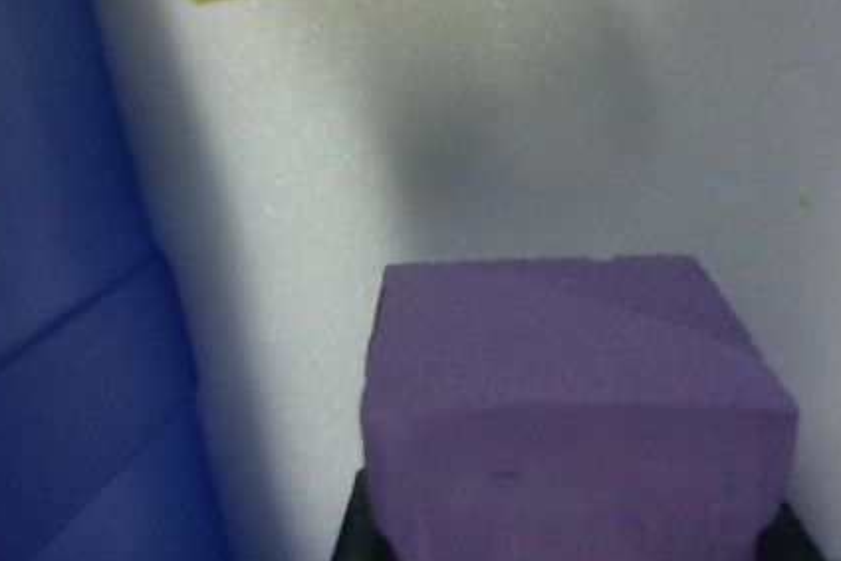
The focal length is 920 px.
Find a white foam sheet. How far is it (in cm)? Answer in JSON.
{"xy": [655, 38], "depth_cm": 18.7}
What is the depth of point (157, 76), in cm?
19.5
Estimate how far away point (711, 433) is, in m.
0.118
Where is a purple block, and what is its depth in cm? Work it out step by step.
Location: (582, 425)
Edges: (367, 459), (790, 459)
Apparent size = 790 - 367 = 423 px
True size ≈ 5.5 cm
Distance from the camera = focal length × true size / apparent size = 920 × 5.5 / 423 = 12.0 cm
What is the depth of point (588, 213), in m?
0.197
